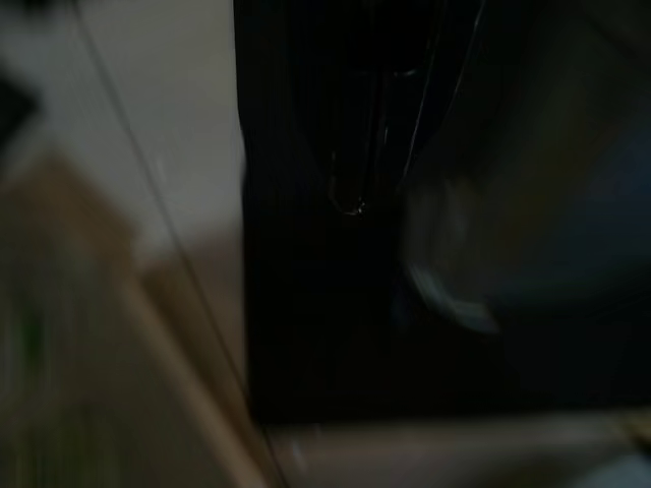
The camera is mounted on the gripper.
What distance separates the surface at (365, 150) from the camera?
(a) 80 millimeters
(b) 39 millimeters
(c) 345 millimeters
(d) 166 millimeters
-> a
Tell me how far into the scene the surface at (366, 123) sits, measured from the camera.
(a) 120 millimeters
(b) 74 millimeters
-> b
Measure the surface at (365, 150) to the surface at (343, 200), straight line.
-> 15 millimeters
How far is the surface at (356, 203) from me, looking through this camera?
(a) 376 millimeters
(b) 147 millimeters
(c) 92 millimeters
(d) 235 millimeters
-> c
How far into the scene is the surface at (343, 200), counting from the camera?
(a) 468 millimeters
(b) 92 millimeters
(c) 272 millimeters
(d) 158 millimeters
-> b
